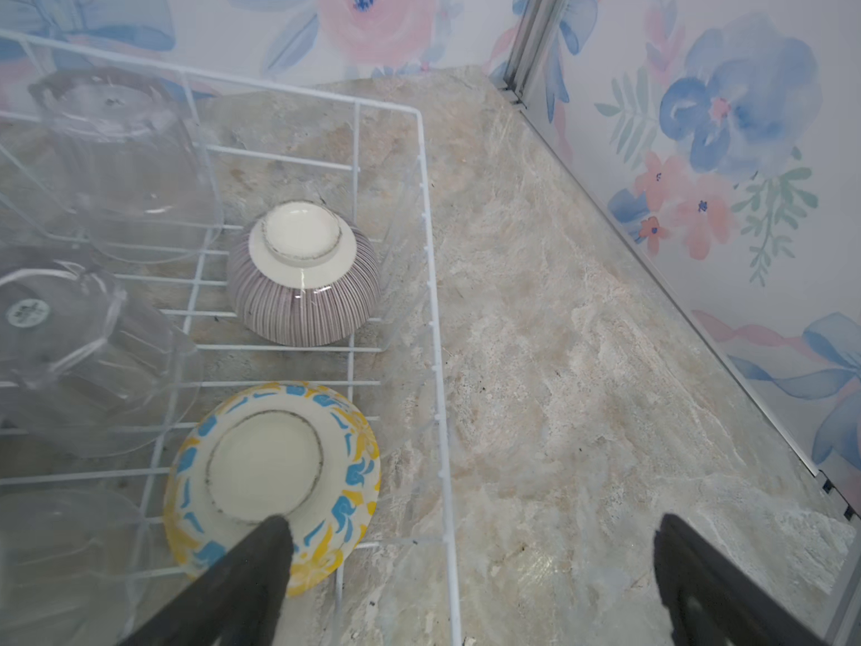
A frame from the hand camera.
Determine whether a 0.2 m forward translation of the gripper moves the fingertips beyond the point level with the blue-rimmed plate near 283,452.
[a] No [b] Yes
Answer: [b]
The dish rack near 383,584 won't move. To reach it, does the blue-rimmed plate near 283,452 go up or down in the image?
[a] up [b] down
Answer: [b]
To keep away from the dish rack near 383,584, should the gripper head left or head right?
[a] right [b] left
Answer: [a]
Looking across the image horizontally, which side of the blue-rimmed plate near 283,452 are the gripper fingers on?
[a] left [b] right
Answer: [b]
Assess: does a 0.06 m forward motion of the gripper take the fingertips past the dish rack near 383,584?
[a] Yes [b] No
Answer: [b]
